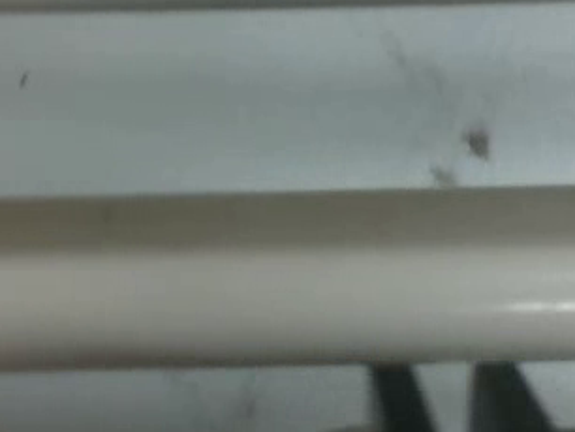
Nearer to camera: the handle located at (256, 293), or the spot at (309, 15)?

the handle located at (256, 293)

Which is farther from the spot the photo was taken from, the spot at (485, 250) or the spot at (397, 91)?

the spot at (397, 91)

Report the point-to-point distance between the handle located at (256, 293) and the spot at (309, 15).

15.0 cm

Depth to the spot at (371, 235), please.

14.5 cm

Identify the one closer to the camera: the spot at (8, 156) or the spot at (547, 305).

the spot at (547, 305)

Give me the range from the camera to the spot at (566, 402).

25.5 cm

